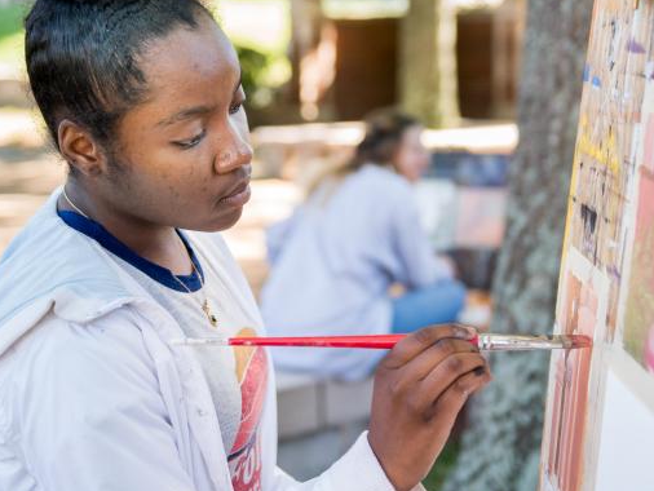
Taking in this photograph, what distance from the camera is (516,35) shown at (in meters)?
16.3

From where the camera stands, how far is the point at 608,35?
5.17ft

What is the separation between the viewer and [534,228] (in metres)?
3.46

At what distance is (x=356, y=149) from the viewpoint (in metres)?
5.03

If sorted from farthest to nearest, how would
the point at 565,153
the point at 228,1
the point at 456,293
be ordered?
the point at 228,1 > the point at 456,293 > the point at 565,153

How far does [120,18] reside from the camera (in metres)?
1.55

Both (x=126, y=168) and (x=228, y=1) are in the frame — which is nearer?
(x=126, y=168)

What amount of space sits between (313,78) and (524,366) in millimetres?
12346

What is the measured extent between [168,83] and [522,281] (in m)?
2.11

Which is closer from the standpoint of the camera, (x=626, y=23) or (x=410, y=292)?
(x=626, y=23)

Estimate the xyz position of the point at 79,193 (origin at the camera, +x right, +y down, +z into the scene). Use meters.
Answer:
(-0.33, -0.07, 1.71)

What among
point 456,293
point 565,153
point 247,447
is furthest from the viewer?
point 456,293

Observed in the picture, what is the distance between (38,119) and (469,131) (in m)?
12.5

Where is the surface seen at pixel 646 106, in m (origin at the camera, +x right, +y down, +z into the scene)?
(0.35, -0.15, 1.38)

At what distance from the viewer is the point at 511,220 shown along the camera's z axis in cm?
355

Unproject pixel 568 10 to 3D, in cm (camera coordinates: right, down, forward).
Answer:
(64, -62, 334)

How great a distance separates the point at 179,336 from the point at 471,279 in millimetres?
4550

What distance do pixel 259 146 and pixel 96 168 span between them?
36.3 ft

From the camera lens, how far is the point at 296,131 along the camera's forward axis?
1227 cm

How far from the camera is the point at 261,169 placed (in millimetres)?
12165

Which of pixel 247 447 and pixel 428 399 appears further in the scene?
pixel 247 447

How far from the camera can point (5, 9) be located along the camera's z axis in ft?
110

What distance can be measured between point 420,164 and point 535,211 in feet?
5.31
